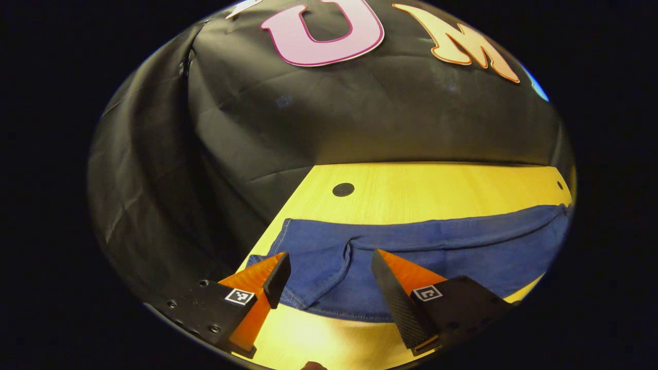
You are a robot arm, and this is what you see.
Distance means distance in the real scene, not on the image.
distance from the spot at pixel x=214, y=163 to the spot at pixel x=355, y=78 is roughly six hundred fifty-four millimetres
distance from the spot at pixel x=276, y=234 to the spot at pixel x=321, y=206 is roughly one hundred twenty-seven millimetres
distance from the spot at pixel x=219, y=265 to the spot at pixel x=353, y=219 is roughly five hundred sixty-eight millimetres
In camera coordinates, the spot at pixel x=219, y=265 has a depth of four hundred sixty-three millimetres.
